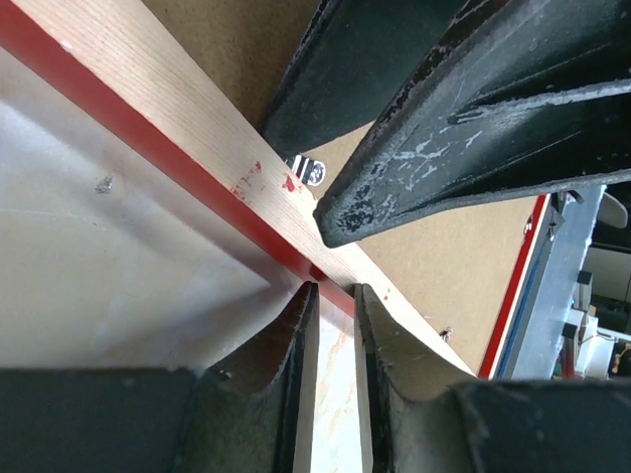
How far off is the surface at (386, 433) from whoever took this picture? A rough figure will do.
I'd say 6 centimeters.
